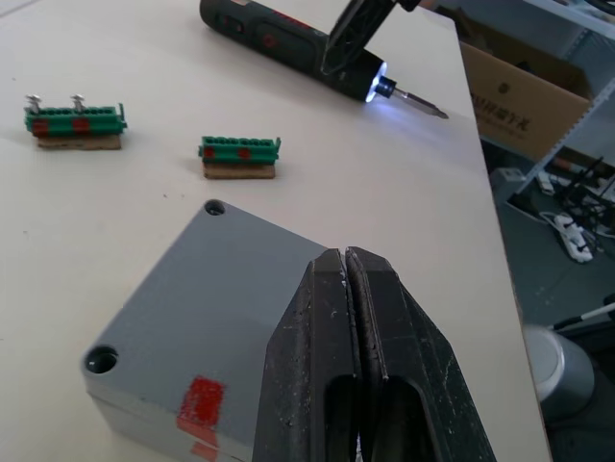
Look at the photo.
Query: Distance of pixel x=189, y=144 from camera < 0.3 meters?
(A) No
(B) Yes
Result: (B)
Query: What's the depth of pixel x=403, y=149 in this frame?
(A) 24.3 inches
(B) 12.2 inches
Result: (B)
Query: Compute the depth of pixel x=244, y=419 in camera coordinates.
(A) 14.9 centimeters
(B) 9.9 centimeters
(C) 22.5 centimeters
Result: (B)
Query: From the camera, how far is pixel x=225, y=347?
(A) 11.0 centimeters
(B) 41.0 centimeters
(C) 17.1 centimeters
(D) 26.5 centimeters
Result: (A)
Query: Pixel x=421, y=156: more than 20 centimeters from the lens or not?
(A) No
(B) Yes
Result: (B)
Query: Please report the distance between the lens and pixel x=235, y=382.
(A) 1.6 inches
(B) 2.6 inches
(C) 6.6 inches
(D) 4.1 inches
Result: (D)
